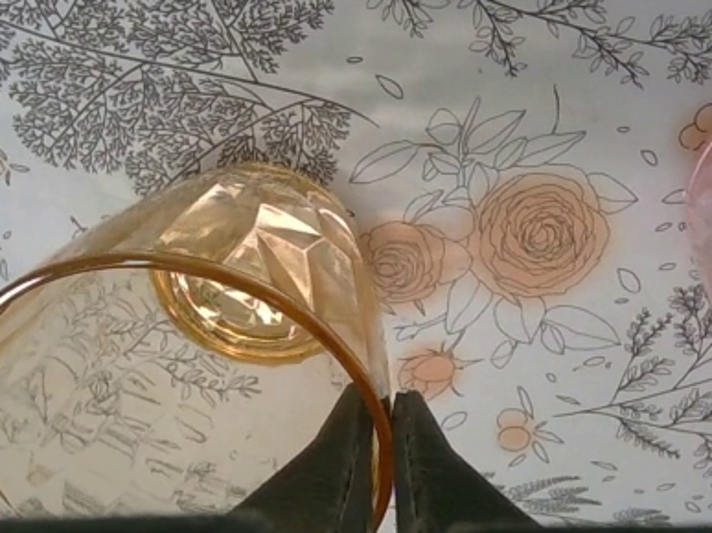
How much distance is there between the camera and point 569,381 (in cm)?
22.5

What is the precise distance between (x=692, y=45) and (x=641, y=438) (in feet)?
0.407

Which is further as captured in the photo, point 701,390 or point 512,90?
point 701,390

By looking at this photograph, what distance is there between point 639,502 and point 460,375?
0.271 feet

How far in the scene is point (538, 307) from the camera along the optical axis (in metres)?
0.215

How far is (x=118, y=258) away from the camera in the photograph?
12.0 cm

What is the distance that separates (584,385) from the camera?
0.737 ft

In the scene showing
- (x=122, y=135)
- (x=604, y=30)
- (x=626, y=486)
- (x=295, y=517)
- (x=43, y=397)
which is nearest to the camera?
(x=295, y=517)

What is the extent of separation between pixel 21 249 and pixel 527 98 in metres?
0.152

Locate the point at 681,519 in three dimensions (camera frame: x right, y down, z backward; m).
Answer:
(0.115, 0.089, -0.244)

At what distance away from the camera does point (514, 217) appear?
204 mm

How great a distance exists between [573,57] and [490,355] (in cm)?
9.1

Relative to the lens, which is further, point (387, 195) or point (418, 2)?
point (387, 195)

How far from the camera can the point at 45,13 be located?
192 mm

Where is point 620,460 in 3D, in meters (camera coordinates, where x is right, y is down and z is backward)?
(0.090, 0.066, -0.236)

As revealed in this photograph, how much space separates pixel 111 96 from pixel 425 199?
0.089 metres

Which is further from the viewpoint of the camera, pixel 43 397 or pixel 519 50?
pixel 519 50

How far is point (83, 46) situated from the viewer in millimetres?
194

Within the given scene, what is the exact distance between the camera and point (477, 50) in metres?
0.186

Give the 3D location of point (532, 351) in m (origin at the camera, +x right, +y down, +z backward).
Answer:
(0.055, 0.027, -0.221)

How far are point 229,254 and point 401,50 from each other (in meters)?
0.082

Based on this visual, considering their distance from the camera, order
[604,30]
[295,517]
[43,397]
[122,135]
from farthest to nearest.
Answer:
[122,135] > [604,30] > [43,397] > [295,517]

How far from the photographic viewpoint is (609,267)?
0.208 meters
